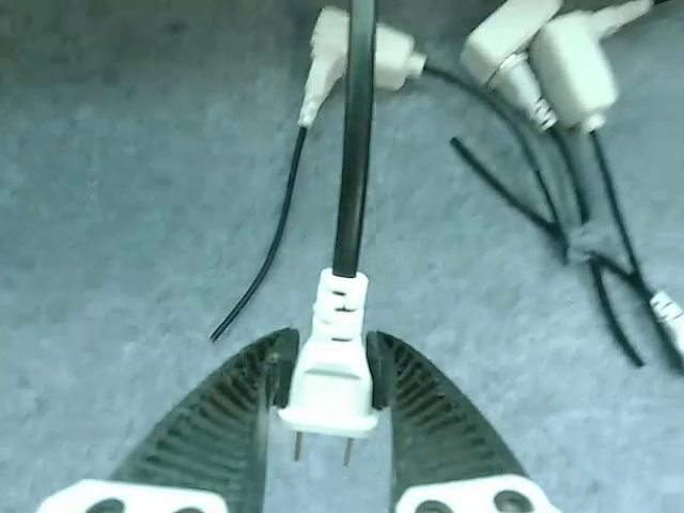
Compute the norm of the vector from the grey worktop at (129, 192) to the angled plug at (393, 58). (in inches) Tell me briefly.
6.5 in
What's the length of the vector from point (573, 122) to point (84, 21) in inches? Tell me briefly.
Around 11.2 in.
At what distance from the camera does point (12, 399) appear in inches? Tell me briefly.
10.7 in.
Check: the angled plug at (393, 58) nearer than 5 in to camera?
No
